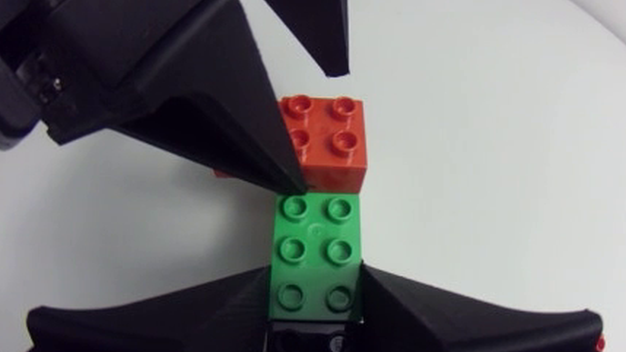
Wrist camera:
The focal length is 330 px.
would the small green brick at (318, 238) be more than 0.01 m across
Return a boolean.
True

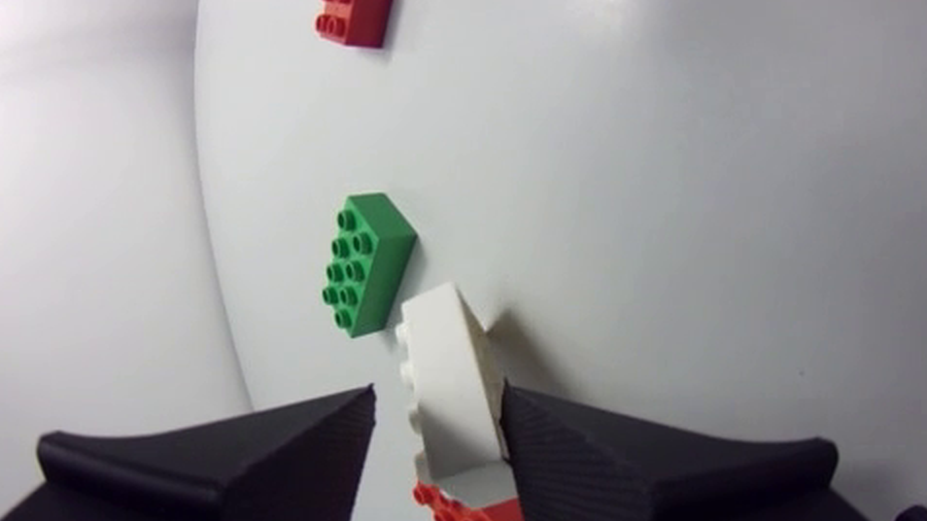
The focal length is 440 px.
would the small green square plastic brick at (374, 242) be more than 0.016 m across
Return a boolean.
True

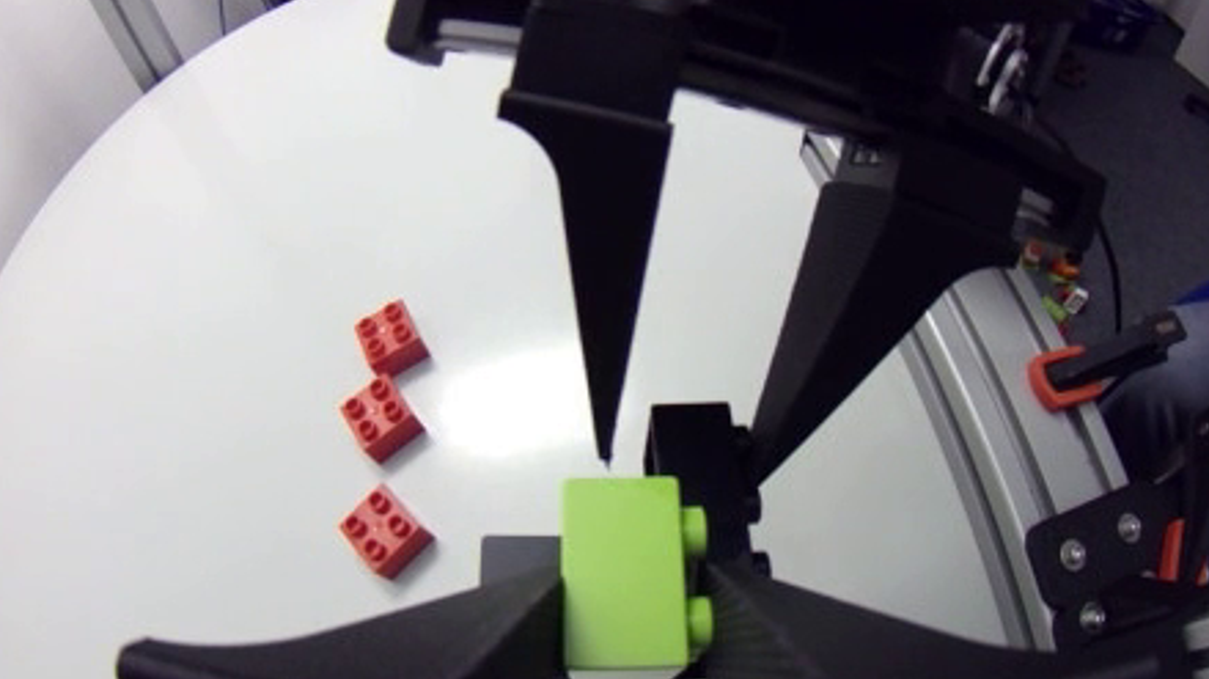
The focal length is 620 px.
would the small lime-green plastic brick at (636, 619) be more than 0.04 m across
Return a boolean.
False

